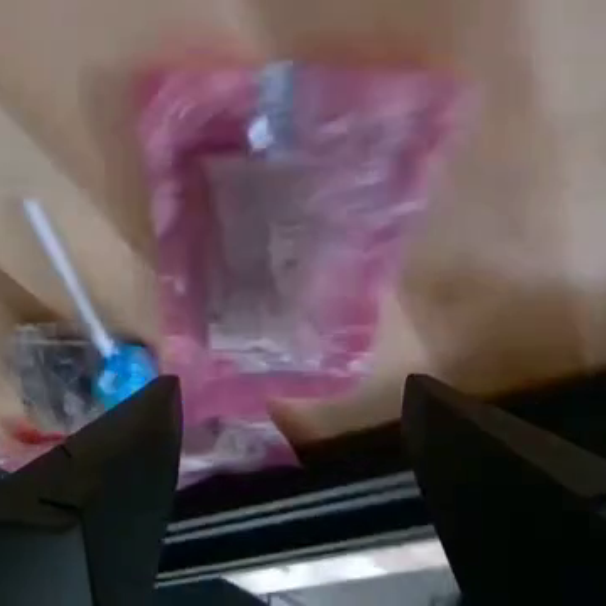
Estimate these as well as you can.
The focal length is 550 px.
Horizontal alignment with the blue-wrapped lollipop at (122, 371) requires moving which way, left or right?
Left
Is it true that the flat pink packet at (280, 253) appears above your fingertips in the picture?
Yes
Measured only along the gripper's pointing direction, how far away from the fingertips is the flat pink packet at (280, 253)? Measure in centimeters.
4.2 centimeters
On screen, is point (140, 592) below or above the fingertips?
Below
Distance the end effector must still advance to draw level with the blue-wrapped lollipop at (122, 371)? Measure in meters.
0.055 meters
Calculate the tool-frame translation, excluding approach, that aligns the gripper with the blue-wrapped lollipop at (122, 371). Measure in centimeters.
Left by 5.0 centimeters and down by 2.3 centimeters
